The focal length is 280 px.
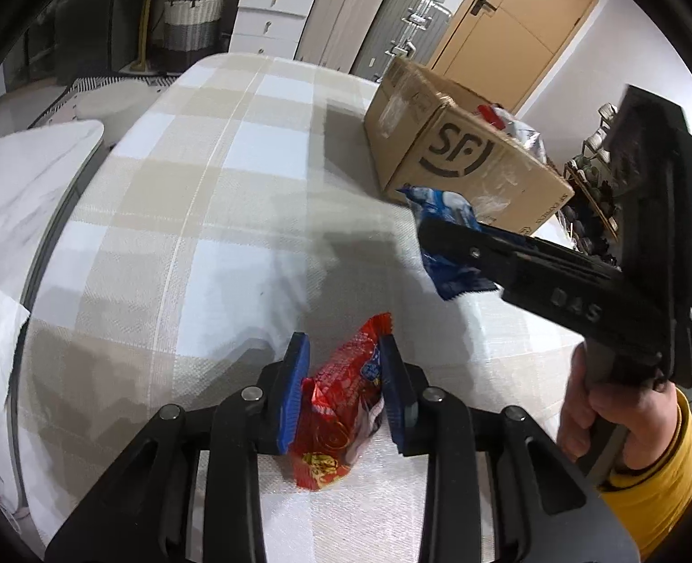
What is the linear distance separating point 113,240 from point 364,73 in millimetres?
1695

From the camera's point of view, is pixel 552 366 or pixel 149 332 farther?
pixel 552 366

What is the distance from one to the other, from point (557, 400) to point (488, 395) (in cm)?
13.4

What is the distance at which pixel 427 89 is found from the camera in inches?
7.22

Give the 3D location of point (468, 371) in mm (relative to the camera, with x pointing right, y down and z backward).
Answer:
(104, 78, -212)

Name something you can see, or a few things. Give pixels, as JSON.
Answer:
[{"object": "mustard-yellow sleeve", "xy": [653, 492]}]

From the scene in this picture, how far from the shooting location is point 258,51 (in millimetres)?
1121

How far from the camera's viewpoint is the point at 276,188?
0.238 metres

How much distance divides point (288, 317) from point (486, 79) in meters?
2.640

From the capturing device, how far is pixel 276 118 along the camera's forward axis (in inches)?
11.52

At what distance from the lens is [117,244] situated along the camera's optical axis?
0.158 metres

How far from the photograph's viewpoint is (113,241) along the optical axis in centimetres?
15.8

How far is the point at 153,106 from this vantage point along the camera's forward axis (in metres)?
0.235

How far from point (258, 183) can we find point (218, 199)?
4.3 centimetres

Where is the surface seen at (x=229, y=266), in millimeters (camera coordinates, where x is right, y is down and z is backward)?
(-85, -10, -188)

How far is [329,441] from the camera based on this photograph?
0.094 metres

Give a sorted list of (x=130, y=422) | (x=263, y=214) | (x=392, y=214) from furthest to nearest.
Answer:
(x=392, y=214), (x=263, y=214), (x=130, y=422)

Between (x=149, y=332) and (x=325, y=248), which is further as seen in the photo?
(x=325, y=248)
